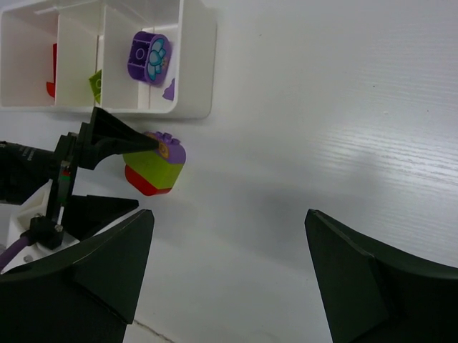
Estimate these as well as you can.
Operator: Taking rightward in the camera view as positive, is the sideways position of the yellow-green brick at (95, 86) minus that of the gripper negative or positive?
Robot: negative
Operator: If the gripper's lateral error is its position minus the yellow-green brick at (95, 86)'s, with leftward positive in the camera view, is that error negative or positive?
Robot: negative
